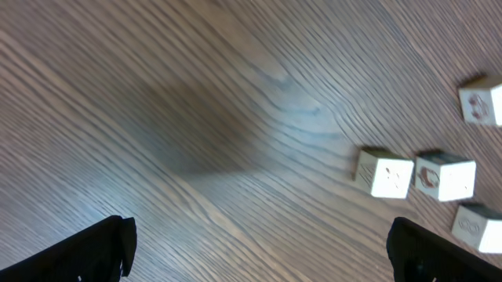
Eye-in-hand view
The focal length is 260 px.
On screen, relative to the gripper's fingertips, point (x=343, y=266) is lower.
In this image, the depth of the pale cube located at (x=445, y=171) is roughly 20.3 cm.
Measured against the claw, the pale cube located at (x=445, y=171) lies right.
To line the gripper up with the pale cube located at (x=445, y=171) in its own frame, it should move 15.6 cm to the right and 3.8 cm down.
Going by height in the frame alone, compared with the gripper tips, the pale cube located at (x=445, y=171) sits higher.
